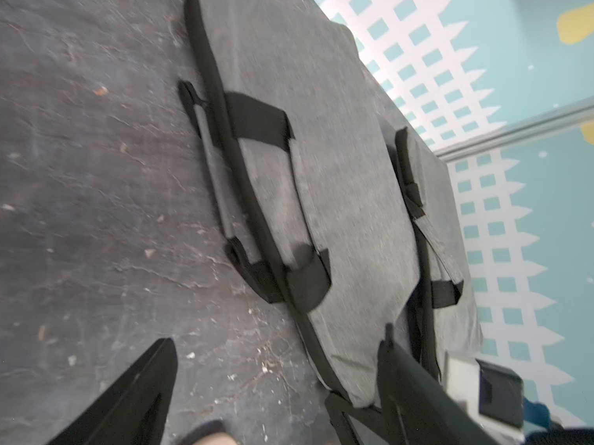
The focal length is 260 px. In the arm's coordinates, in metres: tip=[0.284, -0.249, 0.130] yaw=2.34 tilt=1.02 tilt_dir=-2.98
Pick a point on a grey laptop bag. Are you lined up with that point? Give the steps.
Grey laptop bag: pixel (322, 161)
Going straight down, the gripper lands at: (154, 327)
Offset right in the picture: about 0.145 m
Offset up in the picture: about 0.149 m
Picture right, in the arm's axes = (cos(yaw), sin(yaw)) = (cos(2.34), sin(2.34)) = (-0.696, 0.718)
Picture up, in the arm's axes = (-sin(yaw), cos(yaw)) = (-0.718, -0.696)
Move = offset right * picture right + offset up * picture up = 0.145 * (-0.696, 0.718) + 0.149 * (-0.718, -0.696) = (-0.208, 0.000) m
Target = tip + move = (0.284, -0.249) + (-0.208, 0.000) = (0.076, -0.249) m
Distance to move = sqrt((-0.208)^2 + 0.000^2) = 0.208 m
Lined up (within 0.02 m)? 0.208 >= 0.02, so no
